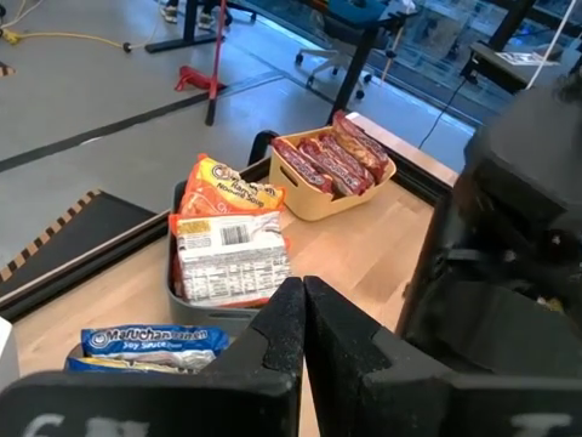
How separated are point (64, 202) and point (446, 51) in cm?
311.3

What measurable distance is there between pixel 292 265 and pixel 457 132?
9.948 ft

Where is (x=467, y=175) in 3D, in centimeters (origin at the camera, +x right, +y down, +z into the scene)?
(9.4, -2.3, 21.6)

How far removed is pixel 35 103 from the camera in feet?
6.54

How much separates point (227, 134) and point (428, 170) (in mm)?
1650

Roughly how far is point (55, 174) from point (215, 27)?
7.342 ft

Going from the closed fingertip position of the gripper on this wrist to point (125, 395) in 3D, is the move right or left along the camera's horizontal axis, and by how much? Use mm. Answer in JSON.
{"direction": "left", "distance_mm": 17}

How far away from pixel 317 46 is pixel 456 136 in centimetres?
149.2

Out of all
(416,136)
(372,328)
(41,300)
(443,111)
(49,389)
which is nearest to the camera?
(49,389)

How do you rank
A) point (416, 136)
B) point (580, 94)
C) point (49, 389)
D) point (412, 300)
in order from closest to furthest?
point (49, 389) → point (580, 94) → point (412, 300) → point (416, 136)

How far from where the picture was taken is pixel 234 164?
2134 mm

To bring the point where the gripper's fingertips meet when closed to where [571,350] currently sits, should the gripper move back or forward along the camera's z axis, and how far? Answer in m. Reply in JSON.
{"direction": "forward", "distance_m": 0.060}

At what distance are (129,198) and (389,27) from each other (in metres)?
1.68

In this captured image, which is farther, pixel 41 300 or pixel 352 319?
pixel 41 300

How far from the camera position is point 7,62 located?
2181 mm

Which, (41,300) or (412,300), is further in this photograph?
(41,300)

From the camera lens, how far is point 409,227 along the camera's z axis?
0.73 m

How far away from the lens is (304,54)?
345.8 centimetres

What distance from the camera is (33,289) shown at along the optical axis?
41.1 cm

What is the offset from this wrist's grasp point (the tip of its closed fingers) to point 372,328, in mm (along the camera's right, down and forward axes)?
(13, 0, -36)

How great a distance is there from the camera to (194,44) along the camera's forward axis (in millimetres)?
3074

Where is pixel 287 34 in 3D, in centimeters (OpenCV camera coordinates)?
(-3.8, -177.5, 380.3)

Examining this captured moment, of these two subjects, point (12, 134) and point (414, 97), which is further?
point (414, 97)

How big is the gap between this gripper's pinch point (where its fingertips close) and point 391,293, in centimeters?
51.8

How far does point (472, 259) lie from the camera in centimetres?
22.6

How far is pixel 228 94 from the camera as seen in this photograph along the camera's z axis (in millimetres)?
2675

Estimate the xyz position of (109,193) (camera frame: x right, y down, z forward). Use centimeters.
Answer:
(-81.6, -11.2, 170.5)
